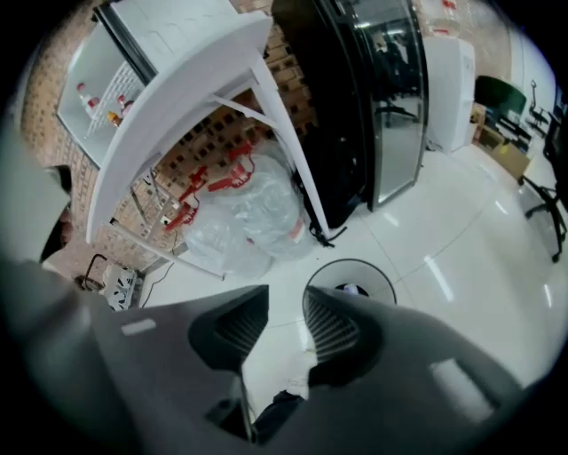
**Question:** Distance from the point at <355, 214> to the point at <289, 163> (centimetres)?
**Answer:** 44.3 cm.

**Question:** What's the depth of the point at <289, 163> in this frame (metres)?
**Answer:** 0.674 m.

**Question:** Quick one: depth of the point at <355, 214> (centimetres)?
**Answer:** 66.8 cm.

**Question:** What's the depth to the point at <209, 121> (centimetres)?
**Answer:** 55.0 cm.

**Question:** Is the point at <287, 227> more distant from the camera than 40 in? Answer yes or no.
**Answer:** No.

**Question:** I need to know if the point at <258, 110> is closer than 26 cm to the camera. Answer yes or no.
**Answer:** No.

